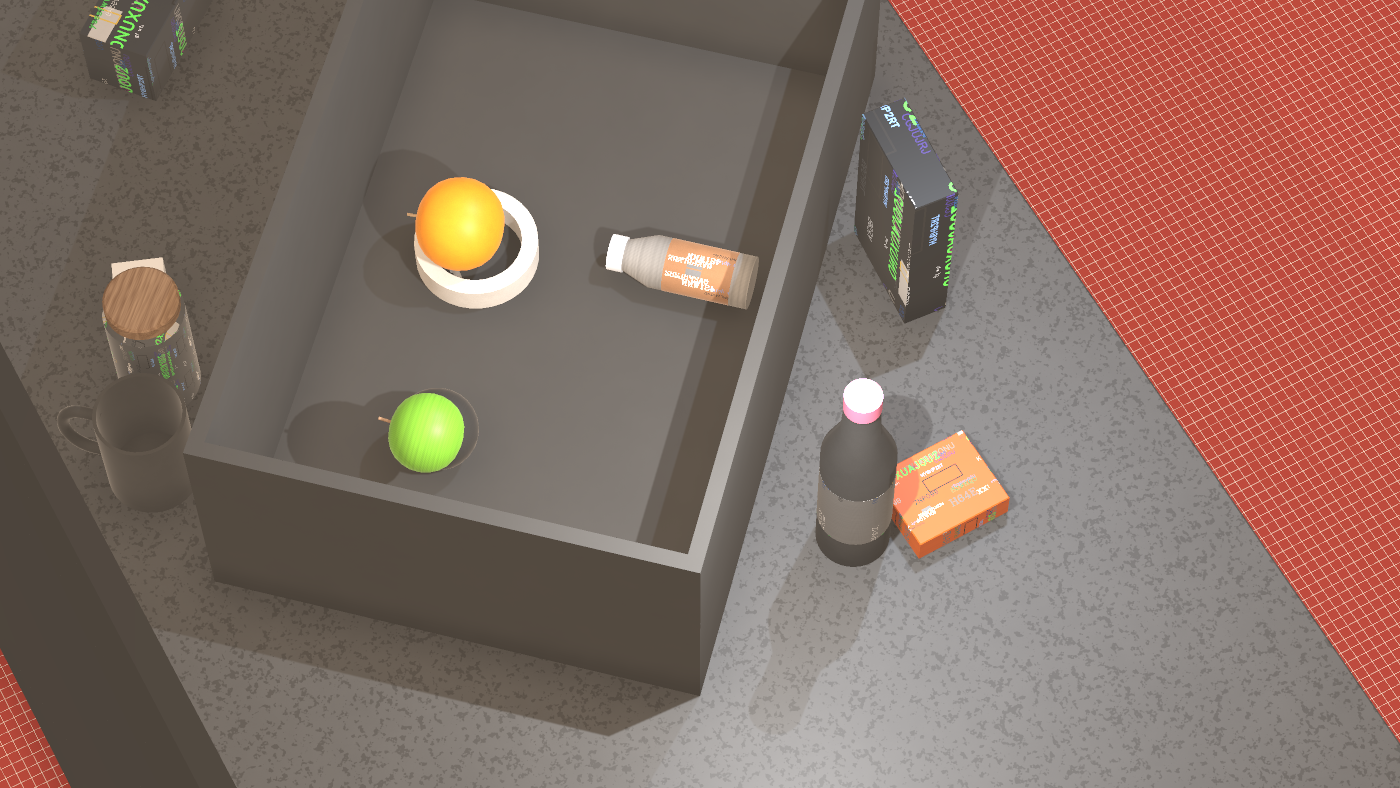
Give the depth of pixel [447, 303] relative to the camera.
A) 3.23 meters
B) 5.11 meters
A
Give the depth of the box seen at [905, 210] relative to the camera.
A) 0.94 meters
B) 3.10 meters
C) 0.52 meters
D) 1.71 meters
B
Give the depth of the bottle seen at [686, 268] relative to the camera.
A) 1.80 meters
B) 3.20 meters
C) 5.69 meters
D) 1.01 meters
B
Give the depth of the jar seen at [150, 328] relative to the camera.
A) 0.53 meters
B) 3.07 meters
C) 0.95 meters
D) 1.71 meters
B
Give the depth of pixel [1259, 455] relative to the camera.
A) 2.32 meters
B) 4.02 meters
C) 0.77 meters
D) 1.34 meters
B
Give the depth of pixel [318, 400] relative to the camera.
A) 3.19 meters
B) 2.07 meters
A
